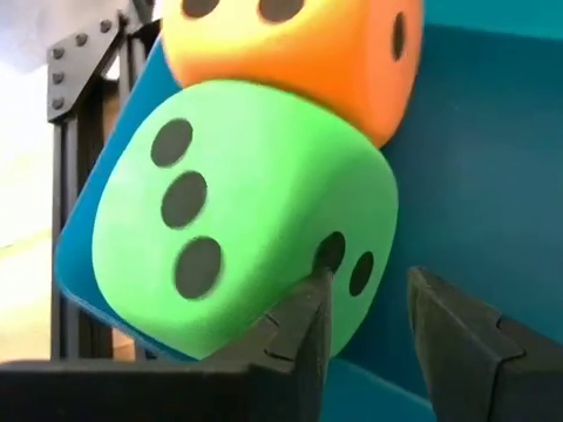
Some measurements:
### How wide should I open the fingers to get around the soft green foam die?
[A] 10 cm [B] 5 cm [C] 2 cm [D] 22 cm
A

### What's the depth to the soft green foam die?
[A] 2 cm [B] 3 cm [C] 10 cm [D] 5 cm
C

